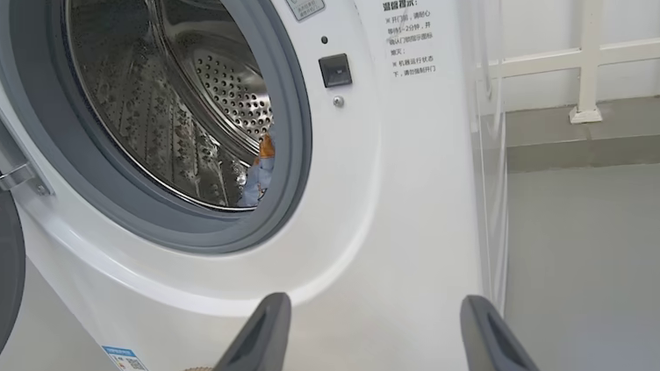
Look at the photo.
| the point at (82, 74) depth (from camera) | 50 centimetres |
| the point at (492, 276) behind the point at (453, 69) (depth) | 12 centimetres |
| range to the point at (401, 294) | 38 centimetres |
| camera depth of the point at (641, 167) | 94 centimetres |
